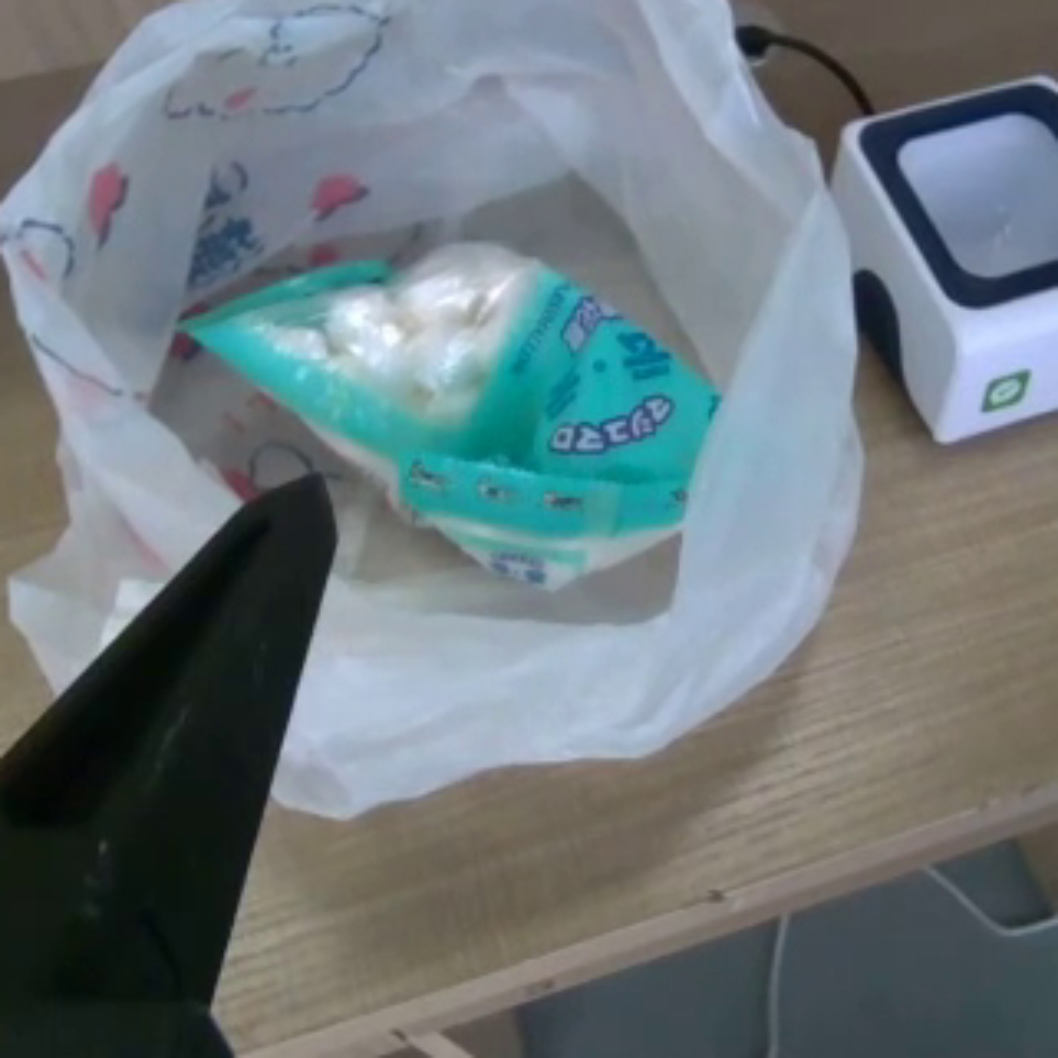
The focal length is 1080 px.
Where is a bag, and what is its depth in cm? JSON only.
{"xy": [433, 90], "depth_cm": 42.3}
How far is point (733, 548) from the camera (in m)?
0.275
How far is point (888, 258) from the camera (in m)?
0.379
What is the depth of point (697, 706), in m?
0.283
